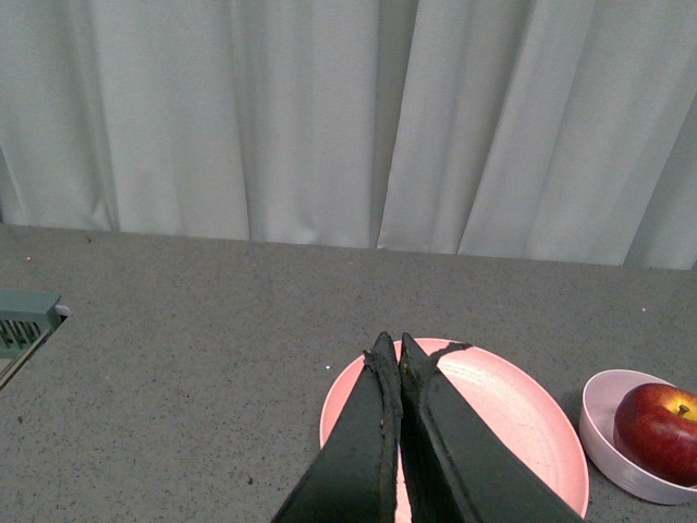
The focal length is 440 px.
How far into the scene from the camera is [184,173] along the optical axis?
63.2 cm

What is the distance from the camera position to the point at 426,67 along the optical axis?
1.726ft

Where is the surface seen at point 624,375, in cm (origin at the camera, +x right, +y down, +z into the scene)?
(28.0, 10.9, 43.6)

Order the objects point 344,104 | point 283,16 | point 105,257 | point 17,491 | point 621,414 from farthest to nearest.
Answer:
point 105,257
point 344,104
point 283,16
point 621,414
point 17,491

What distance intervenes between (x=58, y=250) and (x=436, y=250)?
0.57 m

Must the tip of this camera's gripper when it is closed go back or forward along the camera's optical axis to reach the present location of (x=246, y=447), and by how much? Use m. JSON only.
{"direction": "forward", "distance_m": 0.288}

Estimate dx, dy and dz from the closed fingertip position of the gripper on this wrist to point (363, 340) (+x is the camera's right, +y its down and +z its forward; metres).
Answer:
(0.008, 0.067, 0.412)

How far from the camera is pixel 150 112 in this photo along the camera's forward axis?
0.58 metres

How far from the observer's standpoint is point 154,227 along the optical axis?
69.0 centimetres

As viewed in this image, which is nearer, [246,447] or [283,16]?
[246,447]

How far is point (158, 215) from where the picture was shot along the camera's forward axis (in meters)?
0.68

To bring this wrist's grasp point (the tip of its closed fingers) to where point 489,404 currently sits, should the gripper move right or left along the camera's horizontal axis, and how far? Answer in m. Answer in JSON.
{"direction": "right", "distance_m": 0.132}

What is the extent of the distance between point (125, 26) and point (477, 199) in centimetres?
50.9

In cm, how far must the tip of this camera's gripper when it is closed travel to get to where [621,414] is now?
38.7

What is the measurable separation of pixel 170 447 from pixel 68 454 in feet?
0.28

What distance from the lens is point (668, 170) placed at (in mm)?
622

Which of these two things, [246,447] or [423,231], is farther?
[423,231]

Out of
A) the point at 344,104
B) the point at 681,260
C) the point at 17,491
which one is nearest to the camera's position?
the point at 17,491

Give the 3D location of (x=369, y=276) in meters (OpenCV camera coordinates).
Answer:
(0.031, 0.012, 0.626)

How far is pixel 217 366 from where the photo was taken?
1.538 ft

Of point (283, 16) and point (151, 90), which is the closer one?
point (283, 16)

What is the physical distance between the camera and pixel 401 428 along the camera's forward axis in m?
0.09

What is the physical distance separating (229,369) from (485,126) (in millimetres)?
449

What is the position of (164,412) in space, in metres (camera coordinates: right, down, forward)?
(-0.176, 0.139, 0.417)

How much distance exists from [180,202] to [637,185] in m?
0.67

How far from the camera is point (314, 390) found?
44.8 centimetres

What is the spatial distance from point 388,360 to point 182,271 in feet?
1.89
